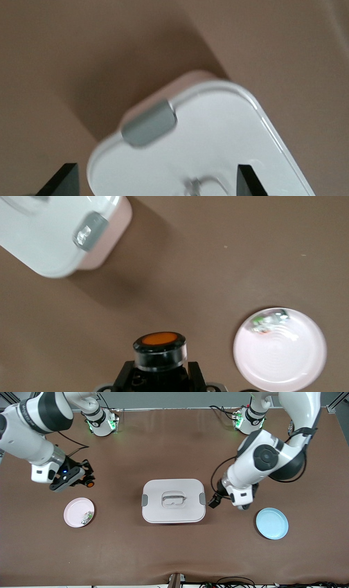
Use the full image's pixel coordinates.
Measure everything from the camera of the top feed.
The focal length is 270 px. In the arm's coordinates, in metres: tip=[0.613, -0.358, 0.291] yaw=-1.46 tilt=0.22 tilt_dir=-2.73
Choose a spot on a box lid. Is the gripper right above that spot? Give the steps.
Box lid: pixel (179, 136)
Where the gripper would land: (156, 63)
Error right in the image ≈ 0.025 m
Error up in the image ≈ -0.051 m
Image right, in the arm's axes = (cos(yaw), sin(yaw)) = (cos(-1.46), sin(-1.46)) = (0.111, -0.994)
Image up, in the arm's axes = (-sin(yaw), cos(yaw)) = (0.994, 0.111)
Move = error right × image right + error up × image up = 0.025 × (0.111, -0.994) + (-0.051) × (0.994, 0.111) = (-0.048, -0.031) m
Target = tip + move = (0.613, -0.358) + (-0.048, -0.031) = (0.565, -0.389) m
Length of the move = √((-0.048)² + (-0.031)²) = 0.057 m
Lined up (within 0.02 m)? 0.057 ≥ 0.02, so no
